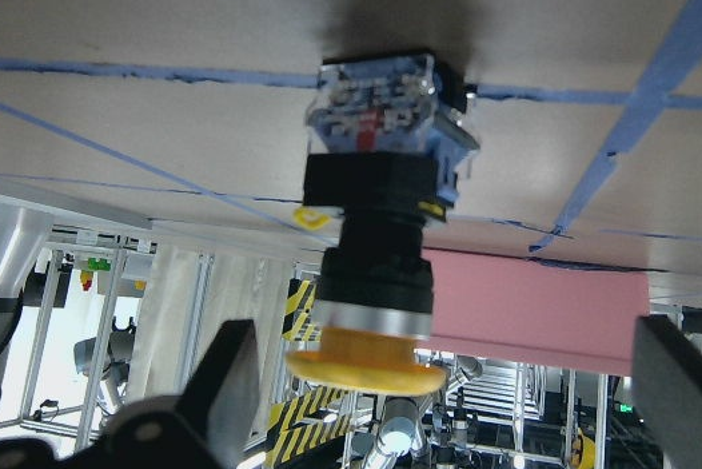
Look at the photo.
| the button at pixel (375, 238) left/right of gripper | Left. |
